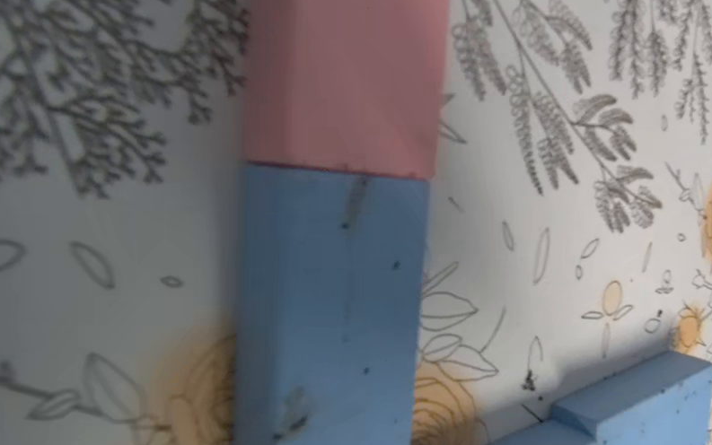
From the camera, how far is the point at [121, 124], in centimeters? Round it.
9 centimeters.
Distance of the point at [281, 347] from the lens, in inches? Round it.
4 inches.
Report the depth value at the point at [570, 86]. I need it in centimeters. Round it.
14 centimeters.
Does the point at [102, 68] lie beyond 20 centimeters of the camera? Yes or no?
No.
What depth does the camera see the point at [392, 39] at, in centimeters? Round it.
10 centimeters.
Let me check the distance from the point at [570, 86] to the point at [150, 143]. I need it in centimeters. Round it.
10 centimeters.
